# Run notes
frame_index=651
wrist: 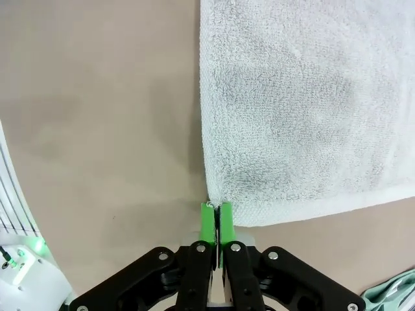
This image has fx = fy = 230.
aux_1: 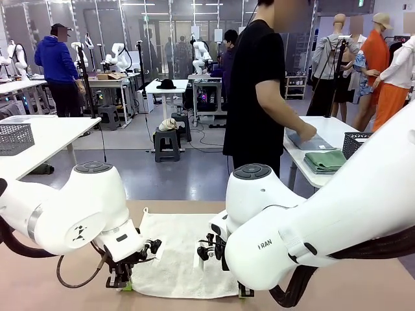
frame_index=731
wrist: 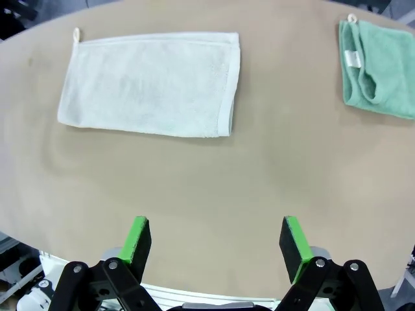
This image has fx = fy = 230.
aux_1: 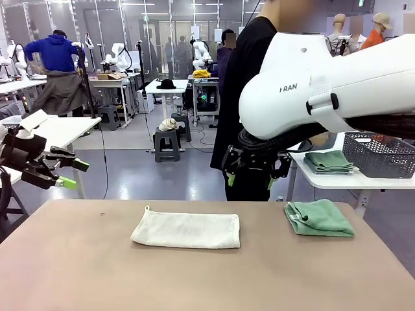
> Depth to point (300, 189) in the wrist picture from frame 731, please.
Estimated at 38.2 cm.
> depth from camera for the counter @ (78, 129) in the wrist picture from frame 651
Roughly 13.5 cm from the viewpoint.
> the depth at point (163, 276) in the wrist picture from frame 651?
9.4 cm.
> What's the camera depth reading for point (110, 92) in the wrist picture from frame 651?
About 12.7 cm from the camera.
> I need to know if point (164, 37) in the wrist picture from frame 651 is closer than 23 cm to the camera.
Yes
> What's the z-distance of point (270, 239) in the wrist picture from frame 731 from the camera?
About 40.2 cm.
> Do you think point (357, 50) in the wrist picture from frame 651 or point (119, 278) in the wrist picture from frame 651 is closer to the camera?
Closer: point (119, 278) in the wrist picture from frame 651
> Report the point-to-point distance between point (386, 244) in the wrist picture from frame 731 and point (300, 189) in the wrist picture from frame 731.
Close to 25.0 cm.
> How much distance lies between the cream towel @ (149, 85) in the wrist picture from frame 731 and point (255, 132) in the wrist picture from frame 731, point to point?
About 19.9 cm, straight-line.
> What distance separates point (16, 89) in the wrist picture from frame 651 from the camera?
Roughly 11.8 cm.
